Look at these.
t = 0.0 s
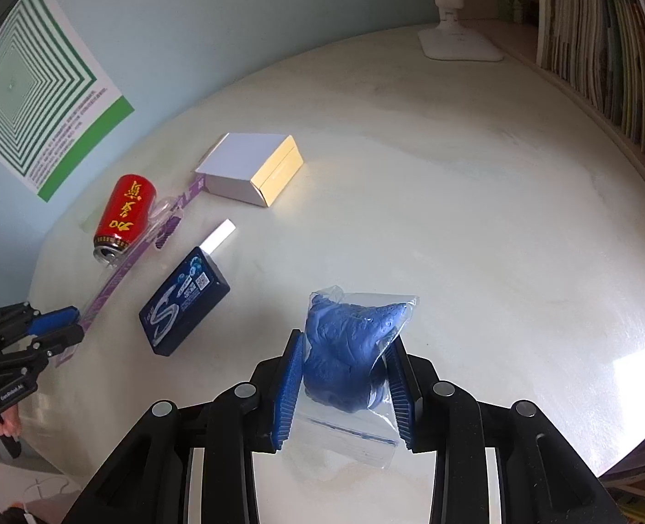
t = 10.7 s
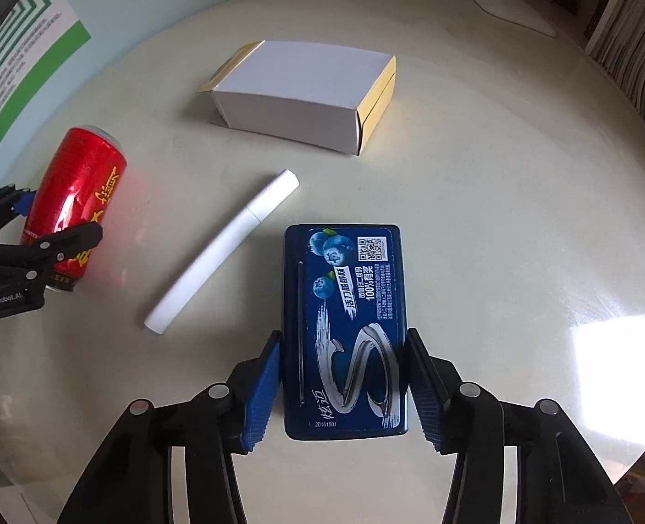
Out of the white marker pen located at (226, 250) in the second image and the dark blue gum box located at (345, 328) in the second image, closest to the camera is the dark blue gum box.
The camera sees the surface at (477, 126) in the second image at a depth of 149 mm.
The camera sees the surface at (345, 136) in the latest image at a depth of 138 mm.
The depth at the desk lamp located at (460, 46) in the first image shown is 289 mm.
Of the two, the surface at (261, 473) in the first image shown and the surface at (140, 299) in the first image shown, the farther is the surface at (140, 299) in the first image shown.
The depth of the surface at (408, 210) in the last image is 139 mm.
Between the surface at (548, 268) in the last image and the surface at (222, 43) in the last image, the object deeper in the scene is the surface at (222, 43) in the last image.
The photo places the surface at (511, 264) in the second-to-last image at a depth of 156 mm.
